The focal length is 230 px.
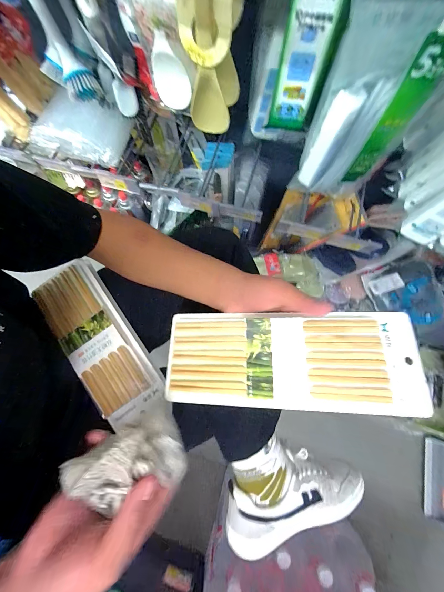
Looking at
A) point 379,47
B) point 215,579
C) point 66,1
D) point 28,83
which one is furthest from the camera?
point 215,579

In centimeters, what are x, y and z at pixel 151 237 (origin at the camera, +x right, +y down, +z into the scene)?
(-9.9, -8.3, 32.7)

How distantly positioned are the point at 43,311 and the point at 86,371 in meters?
0.126

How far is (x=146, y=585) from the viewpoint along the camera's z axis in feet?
2.232

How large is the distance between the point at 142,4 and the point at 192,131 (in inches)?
12.48

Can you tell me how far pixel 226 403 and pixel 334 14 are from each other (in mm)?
474

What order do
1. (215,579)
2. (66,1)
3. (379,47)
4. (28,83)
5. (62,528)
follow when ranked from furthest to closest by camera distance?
(215,579) > (28,83) > (66,1) > (379,47) > (62,528)

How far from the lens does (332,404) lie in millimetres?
250

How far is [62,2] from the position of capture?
0.408 meters

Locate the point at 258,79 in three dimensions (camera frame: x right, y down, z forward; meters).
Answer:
(0.070, -0.421, 0.446)

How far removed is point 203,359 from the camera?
0.953 feet

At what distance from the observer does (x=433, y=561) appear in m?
0.866

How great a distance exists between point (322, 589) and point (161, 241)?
882mm

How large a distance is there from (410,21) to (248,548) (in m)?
0.739

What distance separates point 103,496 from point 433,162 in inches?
25.45

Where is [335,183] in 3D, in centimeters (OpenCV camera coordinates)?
(22.8, -22.9, 47.3)

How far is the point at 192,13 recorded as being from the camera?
28.4cm

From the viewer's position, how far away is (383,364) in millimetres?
250

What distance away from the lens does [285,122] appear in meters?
0.417

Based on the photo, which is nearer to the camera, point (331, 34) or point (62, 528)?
point (62, 528)

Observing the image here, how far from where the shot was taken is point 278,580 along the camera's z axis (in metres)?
0.609

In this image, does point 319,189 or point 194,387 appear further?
point 319,189

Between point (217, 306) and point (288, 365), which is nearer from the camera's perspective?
point (288, 365)
